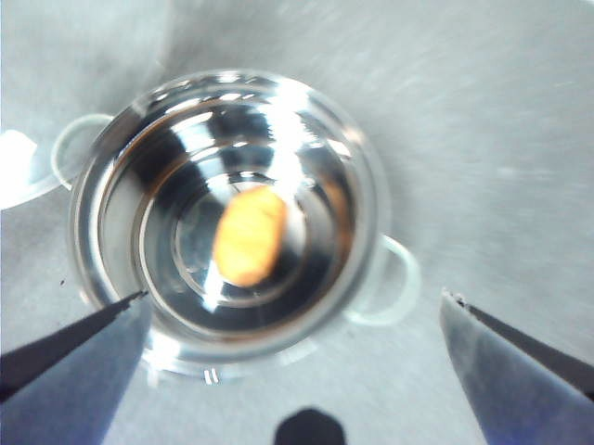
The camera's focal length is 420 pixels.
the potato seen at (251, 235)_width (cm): 5.5
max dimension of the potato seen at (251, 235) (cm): 8.9
